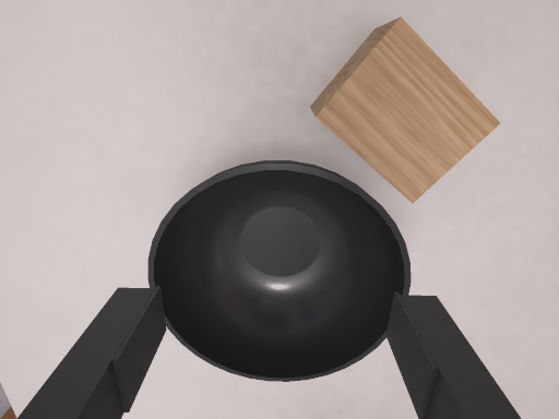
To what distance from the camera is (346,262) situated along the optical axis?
20.0 cm

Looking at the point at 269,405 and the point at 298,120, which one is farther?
the point at 269,405

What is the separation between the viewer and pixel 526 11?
0.155m

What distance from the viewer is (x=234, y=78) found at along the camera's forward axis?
170mm

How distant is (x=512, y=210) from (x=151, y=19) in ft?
0.743

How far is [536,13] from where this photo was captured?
155 millimetres

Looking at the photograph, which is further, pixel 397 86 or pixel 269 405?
pixel 269 405

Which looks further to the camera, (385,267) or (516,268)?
(516,268)

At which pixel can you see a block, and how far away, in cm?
(403, 109), 13.5 cm

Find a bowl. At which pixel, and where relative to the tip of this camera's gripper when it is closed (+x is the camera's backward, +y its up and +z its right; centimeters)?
[278,271], offset (-11.6, -1.0, 0.0)

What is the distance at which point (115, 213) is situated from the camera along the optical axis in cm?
20.4

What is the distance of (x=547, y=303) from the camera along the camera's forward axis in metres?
0.221

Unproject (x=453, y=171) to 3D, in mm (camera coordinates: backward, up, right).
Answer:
(-187, 22, 100)

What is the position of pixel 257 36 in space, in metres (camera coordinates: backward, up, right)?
(-0.162, 0.086, -0.011)

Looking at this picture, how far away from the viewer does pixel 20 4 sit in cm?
16.0

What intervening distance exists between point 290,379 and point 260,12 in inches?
7.70

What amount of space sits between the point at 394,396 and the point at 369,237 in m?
0.164

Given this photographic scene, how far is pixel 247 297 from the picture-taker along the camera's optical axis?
8.38 inches

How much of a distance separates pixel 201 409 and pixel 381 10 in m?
0.313
